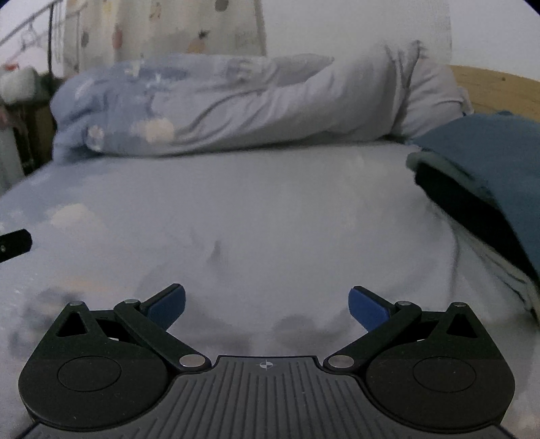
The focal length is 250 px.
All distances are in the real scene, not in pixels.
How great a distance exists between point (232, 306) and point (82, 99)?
76.5 centimetres

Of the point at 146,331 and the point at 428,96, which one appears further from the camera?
the point at 428,96

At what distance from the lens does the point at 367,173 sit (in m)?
0.481

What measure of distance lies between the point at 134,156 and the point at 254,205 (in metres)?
0.405

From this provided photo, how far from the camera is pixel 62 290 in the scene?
21.4 centimetres

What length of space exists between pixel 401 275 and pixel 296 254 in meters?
0.118

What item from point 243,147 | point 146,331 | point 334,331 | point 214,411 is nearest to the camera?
point 214,411

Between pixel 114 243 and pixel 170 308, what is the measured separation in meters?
0.244

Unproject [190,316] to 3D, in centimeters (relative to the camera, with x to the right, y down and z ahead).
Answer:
(-7.0, 7.8, 20.4)

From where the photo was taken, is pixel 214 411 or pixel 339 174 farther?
pixel 339 174

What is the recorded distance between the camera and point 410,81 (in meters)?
0.584

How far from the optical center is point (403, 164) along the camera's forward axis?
54.2 centimetres

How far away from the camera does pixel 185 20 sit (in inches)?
32.08

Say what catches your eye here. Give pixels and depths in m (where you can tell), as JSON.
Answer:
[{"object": "dark teal garment", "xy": [489, 162]}, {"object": "pale sheet", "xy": [270, 216], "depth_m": 0.342}, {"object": "wooden headboard", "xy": [496, 91]}]

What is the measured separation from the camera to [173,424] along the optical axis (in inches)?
1.35

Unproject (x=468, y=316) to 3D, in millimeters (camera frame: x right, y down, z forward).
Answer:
(70, 32, 65)

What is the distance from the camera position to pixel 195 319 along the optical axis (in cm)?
20.1

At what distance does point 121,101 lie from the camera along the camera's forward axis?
0.522 m
